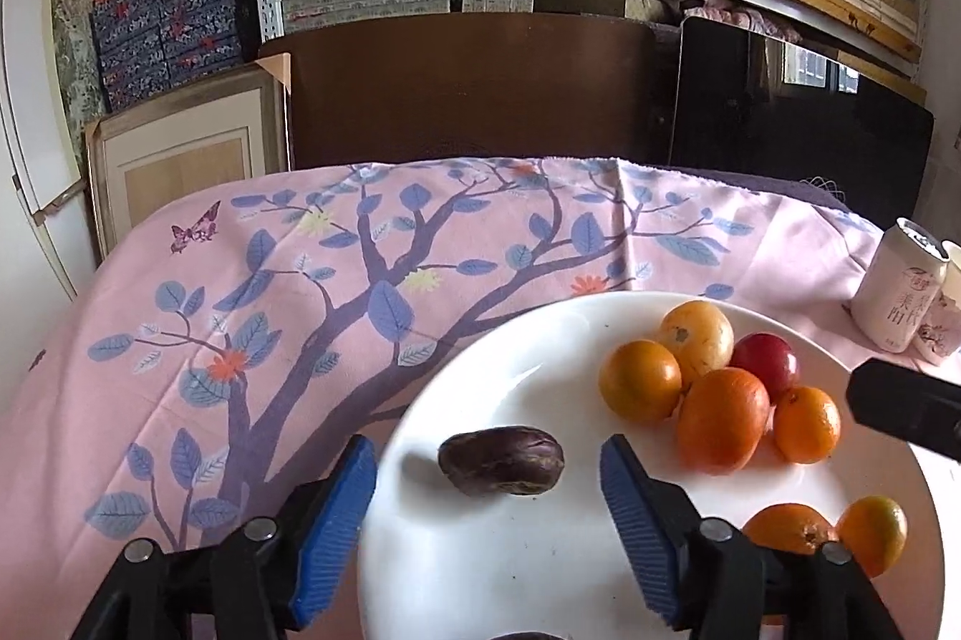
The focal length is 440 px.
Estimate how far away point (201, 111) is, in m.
0.76
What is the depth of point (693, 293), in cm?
27.2
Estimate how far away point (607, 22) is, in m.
0.75
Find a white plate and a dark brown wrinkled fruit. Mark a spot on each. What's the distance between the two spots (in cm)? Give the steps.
White plate: pixel (551, 570), depth ≈ 14.5 cm
Dark brown wrinkled fruit: pixel (500, 460), depth ≈ 14.0 cm
Offset across the image ≈ 5.0 cm
Depth offset = 14.5 − 14.0 = 0.5 cm
Straight-line distance = √(offset across the image² + depth offset²) = √(5.0² + 0.5²) = 5.0 cm
